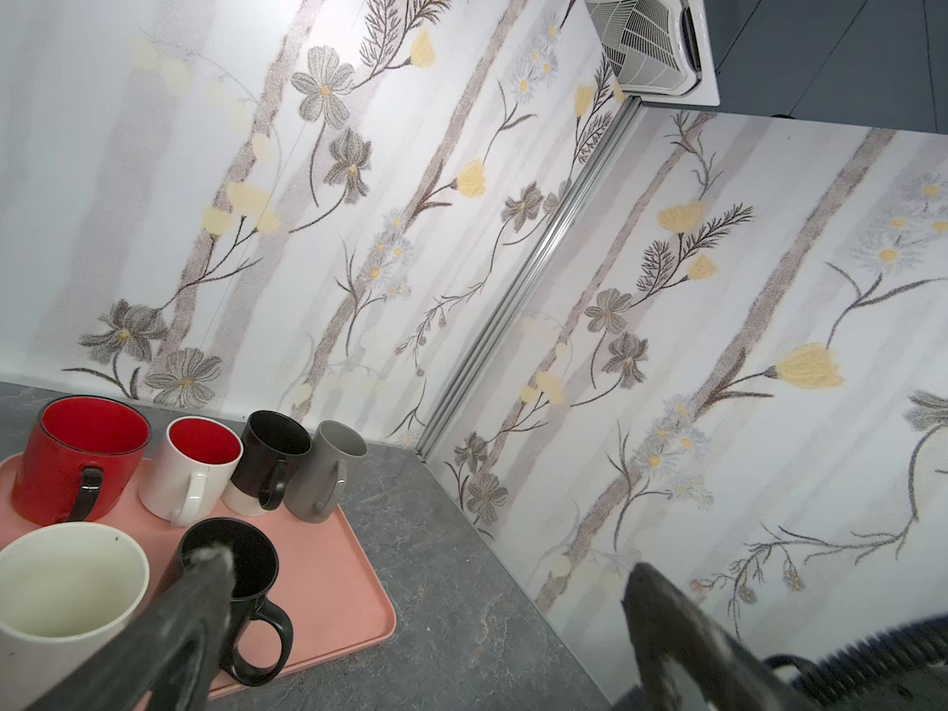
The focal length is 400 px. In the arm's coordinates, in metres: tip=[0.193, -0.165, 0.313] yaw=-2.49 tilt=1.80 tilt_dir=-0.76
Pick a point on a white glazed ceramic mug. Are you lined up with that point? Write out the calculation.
White glazed ceramic mug: pixel (63, 586)
Going straight down, the gripper lands: below the picture
Offset right in the picture ≈ -0.139 m
Offset up in the picture ≈ 0.164 m
Picture right, in the arm's axes = (cos(yaw), sin(yaw)) = (cos(-2.49), sin(-2.49)) = (-0.795, -0.606)
Picture up, in the arm's axes = (-sin(yaw), cos(yaw)) = (0.606, -0.795)
Move = offset right × picture right + offset up × picture up = -0.139 × (-0.795, -0.606) + 0.164 × (0.606, -0.795) = (0.210, -0.046) m
Goal = tip + move = (0.193, -0.165) + (0.210, -0.046) = (0.403, -0.211) m
Length of the move = √(0.210² + (-0.046)²) = 0.215 m
Lined up (within 0.02 m)? 0.215 ≥ 0.02, so no
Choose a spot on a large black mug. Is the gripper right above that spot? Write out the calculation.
Large black mug: pixel (272, 463)
Going straight down, the gripper lands: below the picture
Offset right in the picture ≈ -0.074 m
Offset up in the picture ≈ 0.370 m
Picture right, in the arm's axes = (cos(yaw), sin(yaw)) = (cos(-2.49), sin(-2.49)) = (-0.795, -0.606)
Picture up, in the arm's axes = (-sin(yaw), cos(yaw)) = (0.606, -0.795)
Move = offset right × picture right + offset up × picture up = -0.074 × (-0.795, -0.606) + 0.370 × (0.606, -0.795) = (0.283, -0.249) m
Goal = tip + move = (0.193, -0.165) + (0.283, -0.249) = (0.476, -0.414) m
Length of the move = √(0.283² + (-0.249)²) = 0.377 m
Lined up (within 0.02 m)? 0.377 ≥ 0.02, so no
